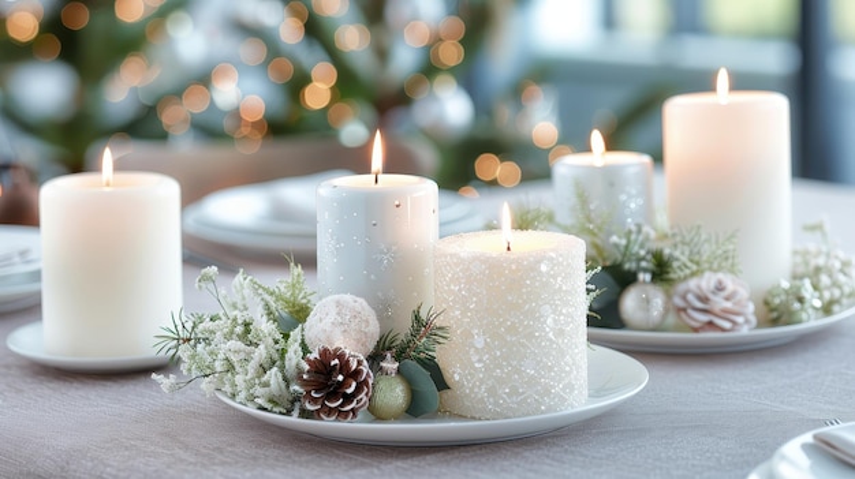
the white ceramic plate near 455,429 depth from viewpoint (meters): 1.13
the white pillar candle near 734,173 z distance from camera (meters): 1.40
d(the candle with snowflake pattern near 379,240, the small white saucer near 38,355) (meters): 0.27
Distance (the white ceramic plate near 455,429, the spot at 363,227) (meters): 0.16
